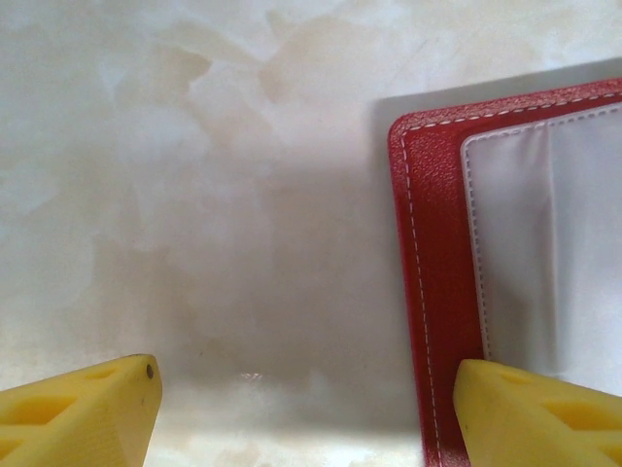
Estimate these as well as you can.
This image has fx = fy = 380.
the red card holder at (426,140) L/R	Right.
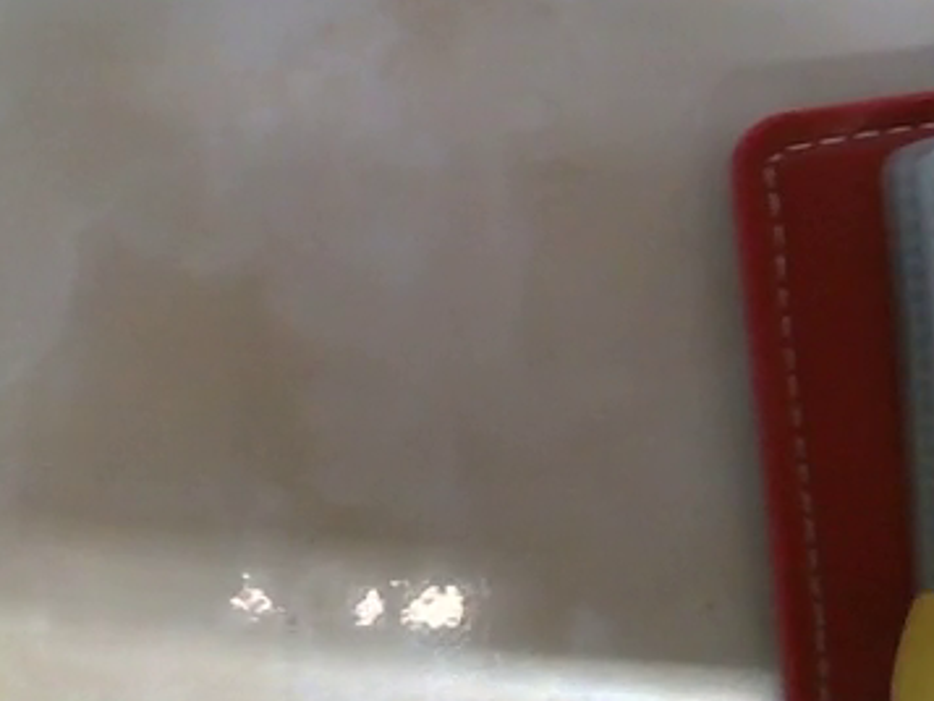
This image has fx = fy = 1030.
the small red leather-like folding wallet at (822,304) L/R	Right.
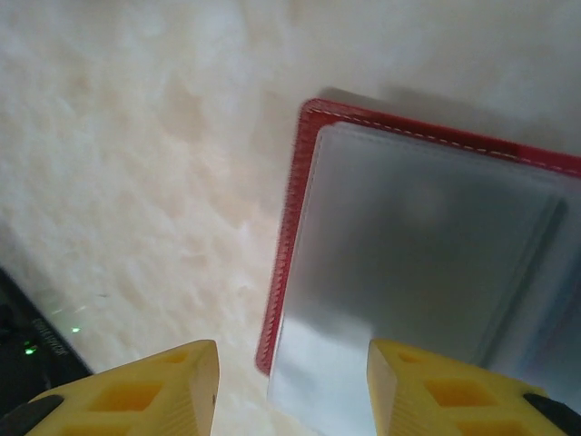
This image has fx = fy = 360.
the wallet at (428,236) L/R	Right.
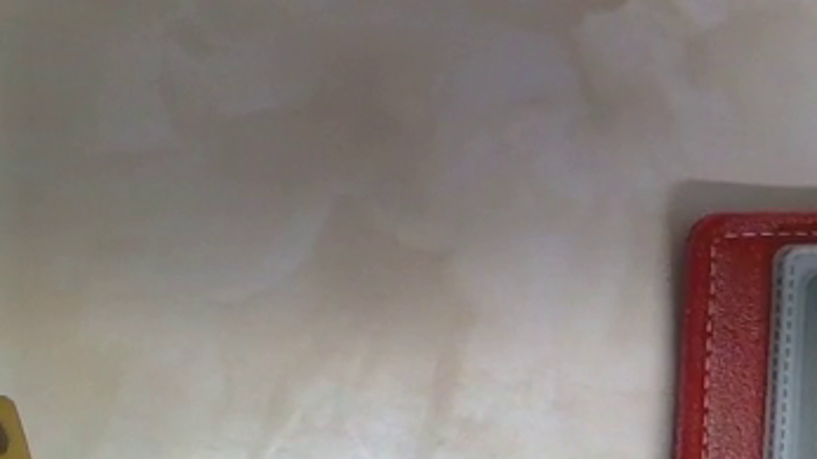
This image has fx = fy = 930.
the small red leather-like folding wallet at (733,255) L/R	Right.
